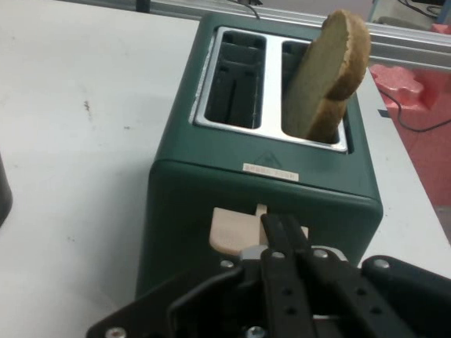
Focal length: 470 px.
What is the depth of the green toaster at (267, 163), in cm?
26.4
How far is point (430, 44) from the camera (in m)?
0.953
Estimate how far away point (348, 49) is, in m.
0.280
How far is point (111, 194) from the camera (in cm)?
45.3
